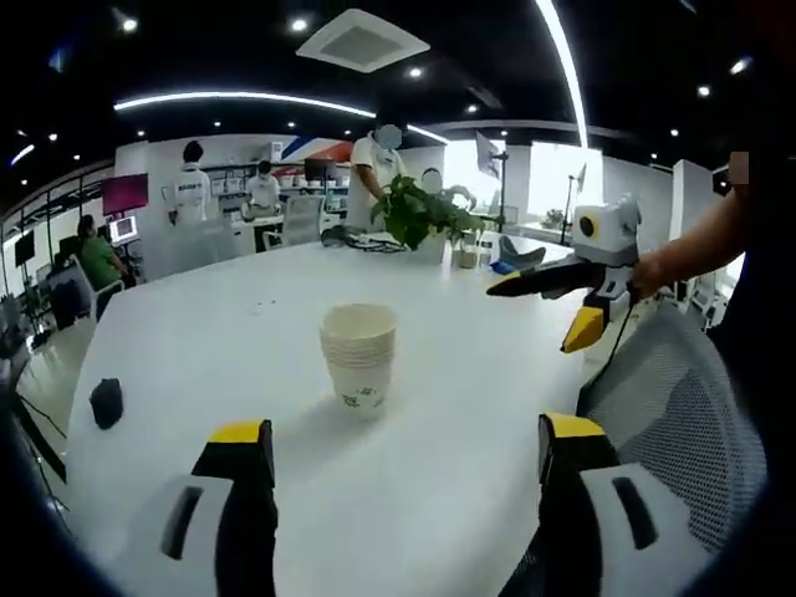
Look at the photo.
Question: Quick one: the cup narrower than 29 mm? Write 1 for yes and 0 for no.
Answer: 0

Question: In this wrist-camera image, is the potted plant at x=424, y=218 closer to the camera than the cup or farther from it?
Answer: farther

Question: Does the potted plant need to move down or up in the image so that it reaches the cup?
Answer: down

